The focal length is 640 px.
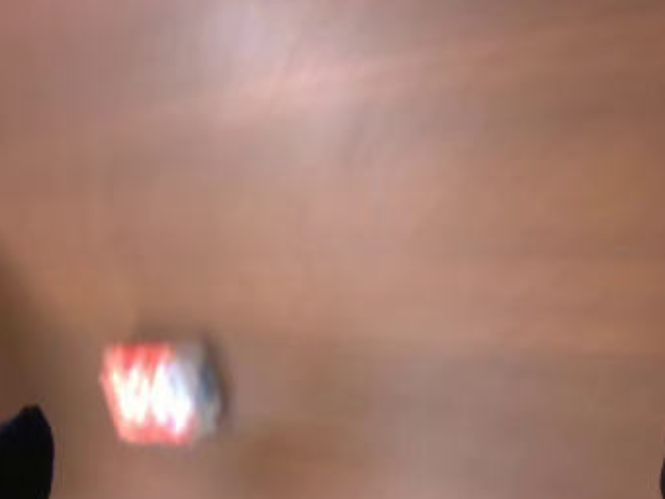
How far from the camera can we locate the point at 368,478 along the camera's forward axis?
1.260ft

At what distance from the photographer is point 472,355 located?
318mm

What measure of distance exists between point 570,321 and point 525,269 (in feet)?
0.10

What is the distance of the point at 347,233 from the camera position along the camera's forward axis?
1.094 ft

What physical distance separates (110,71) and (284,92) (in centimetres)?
12.8

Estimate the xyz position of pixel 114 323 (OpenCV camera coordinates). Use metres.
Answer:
(-0.156, 0.053, 0.464)

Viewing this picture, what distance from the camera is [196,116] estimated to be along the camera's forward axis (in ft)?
1.19

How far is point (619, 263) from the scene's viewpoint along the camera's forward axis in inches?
10.46

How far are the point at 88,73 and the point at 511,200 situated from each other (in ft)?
0.90

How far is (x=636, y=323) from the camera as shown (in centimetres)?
27.0

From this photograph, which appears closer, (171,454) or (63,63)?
(63,63)

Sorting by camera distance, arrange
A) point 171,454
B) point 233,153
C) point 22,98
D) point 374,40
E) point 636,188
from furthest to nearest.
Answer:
1. point 171,454
2. point 22,98
3. point 233,153
4. point 374,40
5. point 636,188

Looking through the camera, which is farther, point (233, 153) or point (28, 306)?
point (28, 306)

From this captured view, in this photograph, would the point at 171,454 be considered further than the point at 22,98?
Yes

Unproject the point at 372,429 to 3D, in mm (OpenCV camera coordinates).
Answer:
(23, 103, 369)

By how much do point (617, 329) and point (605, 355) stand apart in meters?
0.01

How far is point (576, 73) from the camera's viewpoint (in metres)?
0.25

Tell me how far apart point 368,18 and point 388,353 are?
0.567 feet

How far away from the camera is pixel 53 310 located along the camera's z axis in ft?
1.64

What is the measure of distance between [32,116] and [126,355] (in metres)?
0.18

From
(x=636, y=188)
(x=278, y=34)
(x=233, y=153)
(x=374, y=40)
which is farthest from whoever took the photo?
(x=233, y=153)

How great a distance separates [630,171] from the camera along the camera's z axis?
251 millimetres

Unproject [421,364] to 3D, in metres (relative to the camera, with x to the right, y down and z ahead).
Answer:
(0.047, 0.060, 0.337)
